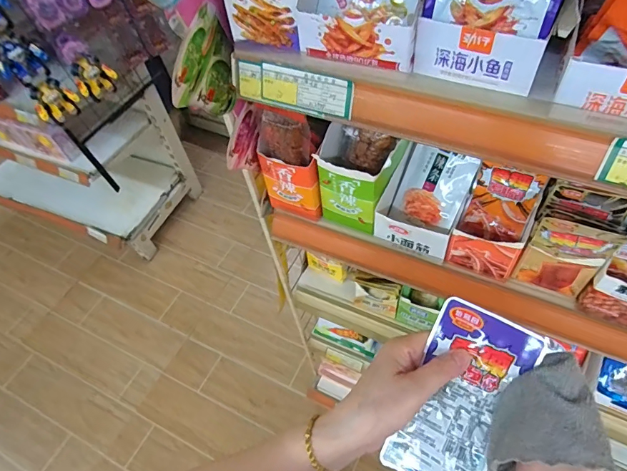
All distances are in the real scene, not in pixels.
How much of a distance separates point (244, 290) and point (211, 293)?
14.8 centimetres

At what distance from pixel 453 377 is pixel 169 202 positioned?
176.0 cm

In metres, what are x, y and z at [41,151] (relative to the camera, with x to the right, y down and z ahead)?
(-0.989, -0.306, 1.564)

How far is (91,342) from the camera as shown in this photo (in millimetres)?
1786

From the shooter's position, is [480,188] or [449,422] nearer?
[449,422]

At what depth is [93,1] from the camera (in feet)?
3.737

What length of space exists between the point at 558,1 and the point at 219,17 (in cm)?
31.9

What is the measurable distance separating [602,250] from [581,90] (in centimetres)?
19.2

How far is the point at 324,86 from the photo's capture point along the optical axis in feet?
1.336

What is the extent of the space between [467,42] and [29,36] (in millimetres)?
1210

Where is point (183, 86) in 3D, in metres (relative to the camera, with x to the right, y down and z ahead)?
(-0.131, -0.150, 0.425)

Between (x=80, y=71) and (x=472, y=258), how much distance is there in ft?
3.885

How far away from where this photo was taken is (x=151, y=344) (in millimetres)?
1684

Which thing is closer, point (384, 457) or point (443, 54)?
point (384, 457)

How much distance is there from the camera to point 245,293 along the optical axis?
5.602 feet

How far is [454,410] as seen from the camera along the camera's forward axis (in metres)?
0.316

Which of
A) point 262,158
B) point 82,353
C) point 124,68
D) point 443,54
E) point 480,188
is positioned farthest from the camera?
point 82,353

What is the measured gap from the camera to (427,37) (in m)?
0.362

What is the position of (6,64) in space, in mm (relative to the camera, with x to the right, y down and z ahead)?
(-768, -429, 1079)

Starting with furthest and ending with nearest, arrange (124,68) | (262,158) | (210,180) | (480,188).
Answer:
1. (210,180)
2. (124,68)
3. (262,158)
4. (480,188)

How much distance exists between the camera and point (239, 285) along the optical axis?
5.687 feet

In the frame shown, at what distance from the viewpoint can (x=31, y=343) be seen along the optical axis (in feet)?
5.793

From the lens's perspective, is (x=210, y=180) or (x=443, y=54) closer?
(x=443, y=54)
